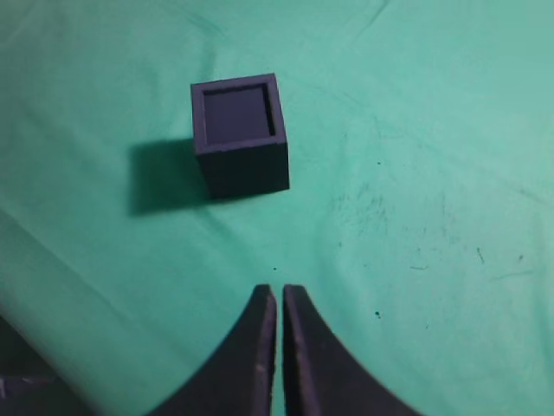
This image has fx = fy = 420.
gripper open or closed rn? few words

almost fully closed

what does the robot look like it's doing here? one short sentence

It looks like it's moving in to pick up or put something in the dark box.

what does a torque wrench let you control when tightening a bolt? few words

how much torque is applied

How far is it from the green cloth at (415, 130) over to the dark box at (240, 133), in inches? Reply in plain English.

Straight line: 7.9 inches.

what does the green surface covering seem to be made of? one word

Fabric

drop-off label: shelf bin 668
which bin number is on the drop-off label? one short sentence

The label says bin 668.

